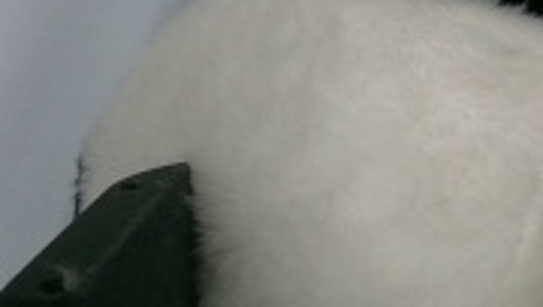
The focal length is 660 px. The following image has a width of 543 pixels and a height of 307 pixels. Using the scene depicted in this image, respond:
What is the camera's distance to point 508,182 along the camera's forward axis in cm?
10.6

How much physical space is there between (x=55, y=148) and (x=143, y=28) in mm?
48

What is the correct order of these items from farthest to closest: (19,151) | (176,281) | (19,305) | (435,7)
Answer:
(19,151), (435,7), (176,281), (19,305)

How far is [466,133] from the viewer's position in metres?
0.108

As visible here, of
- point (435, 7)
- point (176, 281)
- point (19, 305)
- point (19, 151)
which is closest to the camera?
point (19, 305)

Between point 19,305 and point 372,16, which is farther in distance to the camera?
point 372,16

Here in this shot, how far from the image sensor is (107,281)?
7.3cm

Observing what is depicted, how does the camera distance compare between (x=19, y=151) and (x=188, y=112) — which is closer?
(x=188, y=112)

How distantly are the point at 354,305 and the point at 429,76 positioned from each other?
42 millimetres

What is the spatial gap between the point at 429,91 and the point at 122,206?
0.054 metres

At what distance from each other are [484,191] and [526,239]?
0.011 metres

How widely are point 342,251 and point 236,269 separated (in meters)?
0.016

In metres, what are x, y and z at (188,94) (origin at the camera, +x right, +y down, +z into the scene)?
(-0.013, -0.010, 0.111)

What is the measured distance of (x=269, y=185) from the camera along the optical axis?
97 millimetres

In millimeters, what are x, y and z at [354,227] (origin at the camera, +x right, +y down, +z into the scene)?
(12, 11, 96)

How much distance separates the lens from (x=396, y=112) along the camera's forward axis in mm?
111

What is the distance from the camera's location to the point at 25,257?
7.87 inches

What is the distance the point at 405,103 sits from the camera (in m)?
0.111

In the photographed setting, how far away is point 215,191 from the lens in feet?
0.333

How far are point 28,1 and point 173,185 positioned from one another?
156 millimetres

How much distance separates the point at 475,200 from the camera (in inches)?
4.19

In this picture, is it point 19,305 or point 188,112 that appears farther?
point 188,112

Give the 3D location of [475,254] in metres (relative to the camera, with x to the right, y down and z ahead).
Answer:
(0.034, 0.017, 0.105)
